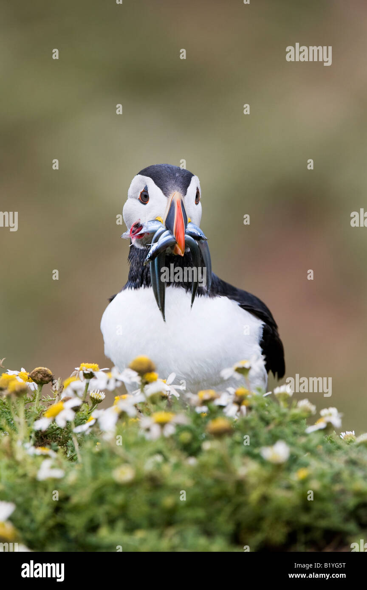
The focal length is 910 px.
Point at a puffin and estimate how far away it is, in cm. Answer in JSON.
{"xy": [184, 295], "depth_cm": 67.0}
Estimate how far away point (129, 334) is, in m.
0.666
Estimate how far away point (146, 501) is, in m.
0.439
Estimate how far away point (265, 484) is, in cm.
43.3
